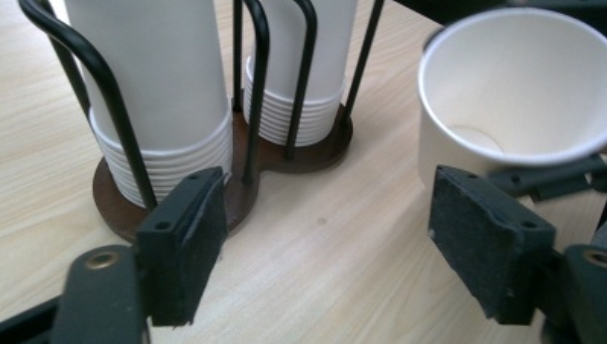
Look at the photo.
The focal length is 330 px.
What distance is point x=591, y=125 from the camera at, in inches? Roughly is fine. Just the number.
5
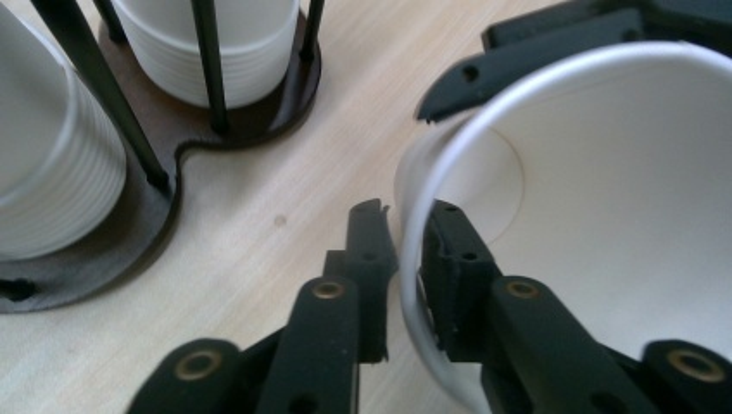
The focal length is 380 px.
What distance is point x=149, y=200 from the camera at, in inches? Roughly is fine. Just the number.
6
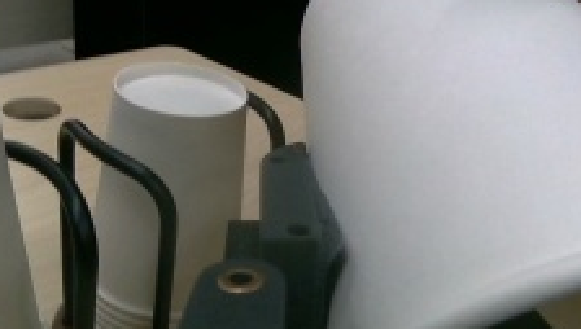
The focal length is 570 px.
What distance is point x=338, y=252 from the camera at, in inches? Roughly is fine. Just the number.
3
